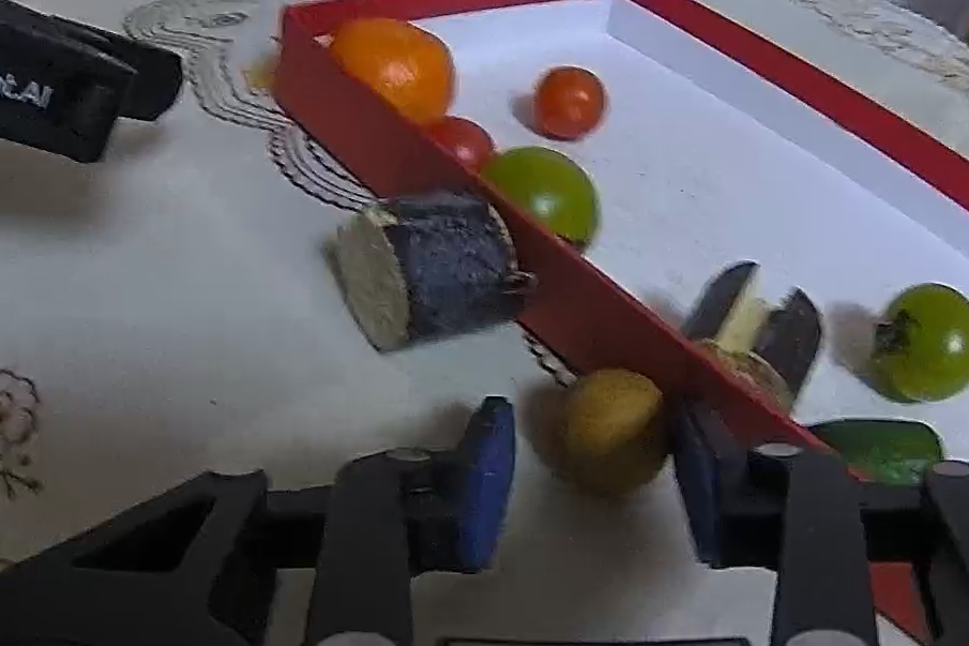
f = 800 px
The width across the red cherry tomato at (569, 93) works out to 0.025 m.
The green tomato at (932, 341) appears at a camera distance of 0.212 m.
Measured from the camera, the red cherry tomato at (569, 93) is 0.276 m away.
